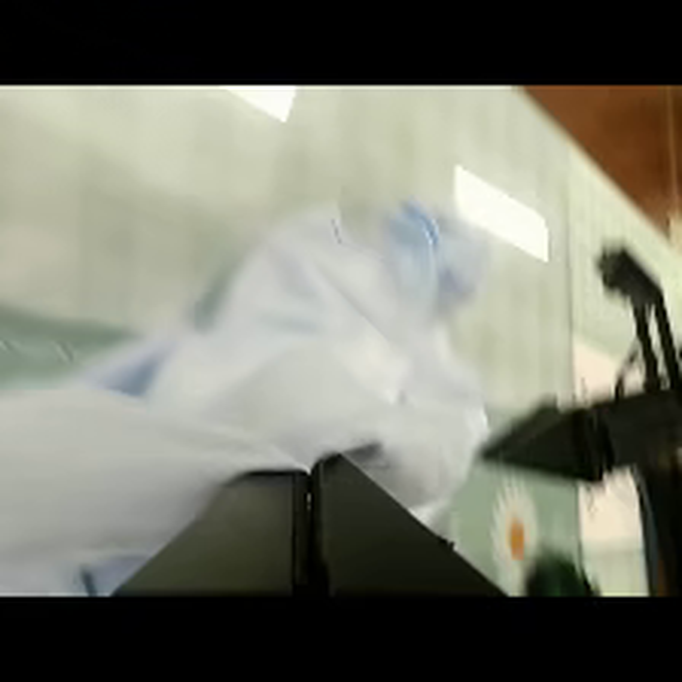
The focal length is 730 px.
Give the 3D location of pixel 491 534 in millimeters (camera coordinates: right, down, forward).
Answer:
(180, 188, 754)

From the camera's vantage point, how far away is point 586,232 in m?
1.042

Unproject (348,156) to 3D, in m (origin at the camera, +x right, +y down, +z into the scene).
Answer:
(0.026, -0.165, 0.614)

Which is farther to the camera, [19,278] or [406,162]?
[406,162]

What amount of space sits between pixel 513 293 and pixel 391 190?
0.830 ft

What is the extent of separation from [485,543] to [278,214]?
0.409 m

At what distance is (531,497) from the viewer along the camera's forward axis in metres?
0.834

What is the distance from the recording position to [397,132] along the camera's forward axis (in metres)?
0.675

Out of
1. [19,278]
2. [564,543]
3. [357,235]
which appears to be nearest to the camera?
[19,278]

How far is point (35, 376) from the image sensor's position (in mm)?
387

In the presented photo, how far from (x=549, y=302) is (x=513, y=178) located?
167 millimetres

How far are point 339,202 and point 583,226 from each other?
0.566 metres

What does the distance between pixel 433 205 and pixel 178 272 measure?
0.337 m

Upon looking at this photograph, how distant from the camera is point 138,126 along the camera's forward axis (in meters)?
0.447

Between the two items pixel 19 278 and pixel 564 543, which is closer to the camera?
pixel 19 278

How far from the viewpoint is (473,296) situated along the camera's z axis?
0.770m

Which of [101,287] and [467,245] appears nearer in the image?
[101,287]

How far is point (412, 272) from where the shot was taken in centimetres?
67.6

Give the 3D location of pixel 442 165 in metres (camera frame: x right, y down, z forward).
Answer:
(0.126, -0.189, 0.737)

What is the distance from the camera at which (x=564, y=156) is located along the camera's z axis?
0.997 metres

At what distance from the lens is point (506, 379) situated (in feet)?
2.672

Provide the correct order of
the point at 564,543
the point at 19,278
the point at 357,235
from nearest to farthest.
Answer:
the point at 19,278, the point at 357,235, the point at 564,543

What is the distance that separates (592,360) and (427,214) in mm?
440
